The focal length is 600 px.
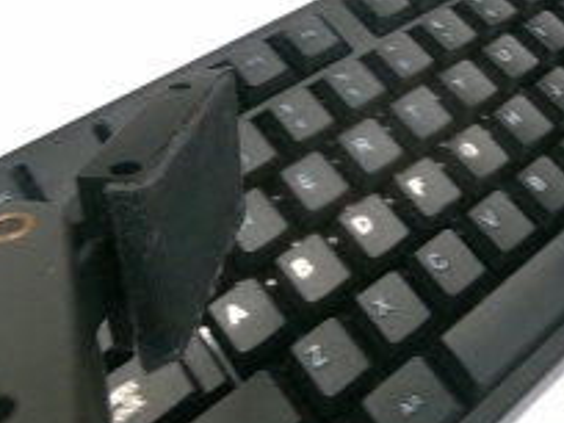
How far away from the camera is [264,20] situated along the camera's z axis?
0.690ft

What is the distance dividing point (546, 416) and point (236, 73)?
0.12 metres

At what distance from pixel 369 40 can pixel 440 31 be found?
0.074 feet

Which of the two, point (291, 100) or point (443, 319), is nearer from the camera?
point (443, 319)

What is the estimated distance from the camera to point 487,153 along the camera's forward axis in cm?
16.0

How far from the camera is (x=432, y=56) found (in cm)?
17.9

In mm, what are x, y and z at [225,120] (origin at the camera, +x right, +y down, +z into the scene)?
(-9, -16, 105)

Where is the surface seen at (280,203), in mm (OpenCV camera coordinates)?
(0, -2, 158)

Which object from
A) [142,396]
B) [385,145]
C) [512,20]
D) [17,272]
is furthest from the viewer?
[512,20]

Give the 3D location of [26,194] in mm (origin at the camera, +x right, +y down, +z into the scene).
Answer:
(-62, -5, 160)

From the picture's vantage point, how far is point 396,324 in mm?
141

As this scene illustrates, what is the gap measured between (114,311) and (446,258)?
0.290ft

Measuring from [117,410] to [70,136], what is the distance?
0.07m

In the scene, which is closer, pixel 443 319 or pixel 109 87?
pixel 443 319

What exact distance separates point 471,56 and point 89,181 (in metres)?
0.14

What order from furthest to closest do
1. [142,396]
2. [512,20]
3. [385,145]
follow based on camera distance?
[512,20], [385,145], [142,396]

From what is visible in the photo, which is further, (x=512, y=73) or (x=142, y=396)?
(x=512, y=73)

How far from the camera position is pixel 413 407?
134 mm

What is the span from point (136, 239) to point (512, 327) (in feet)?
0.33

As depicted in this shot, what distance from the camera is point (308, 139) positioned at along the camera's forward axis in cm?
16.3

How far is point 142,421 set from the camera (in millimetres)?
134

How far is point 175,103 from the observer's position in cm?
9.8

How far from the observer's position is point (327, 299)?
14.5cm
